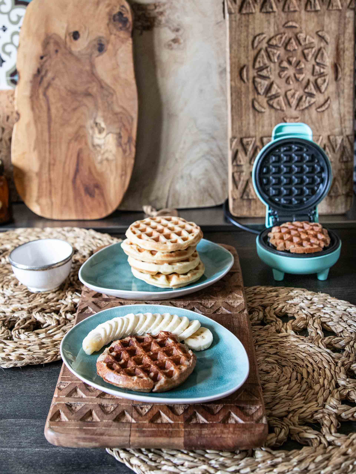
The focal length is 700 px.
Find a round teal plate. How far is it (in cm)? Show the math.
Location: (195, 388)
Opposite edges: (60, 347), (248, 369)
Size in pixels = √((248 - 60)² + (369 - 347)²) = 189 px
True size ≈ 18.9 cm
Depth = focal length × true size / size in pixels = 700 × 18.9 / 189 = 70.0 cm
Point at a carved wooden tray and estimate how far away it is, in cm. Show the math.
Location: (158, 420)
Opposite edges: (46, 437), (254, 355)
Size in pixels = √((254 - 46)² + (437 - 355)²) = 224 px
True size ≈ 21.0 cm
Depth = focal length × true size / size in pixels = 700 × 21.0 / 224 = 65.6 cm
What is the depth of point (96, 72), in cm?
116.9
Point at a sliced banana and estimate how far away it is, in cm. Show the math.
Location: (150, 327)
Opposite edges: (89, 333), (207, 329)
Size in pixels = √((207 - 89)² + (333 - 329)²) = 118 px
True size ≈ 12.6 cm
Depth = focal length × true size / size in pixels = 700 × 12.6 / 118 = 74.7 cm
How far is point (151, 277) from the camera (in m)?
0.848
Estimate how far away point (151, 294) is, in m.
0.822
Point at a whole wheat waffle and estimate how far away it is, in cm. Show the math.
Location: (146, 363)
Opposite edges: (96, 365), (196, 360)
Size in pixels = √((196 - 96)² + (365 - 360)²) = 100 px
True size ≈ 9.8 cm
Depth = focal length × true size / size in pixels = 700 × 9.8 / 100 = 68.6 cm
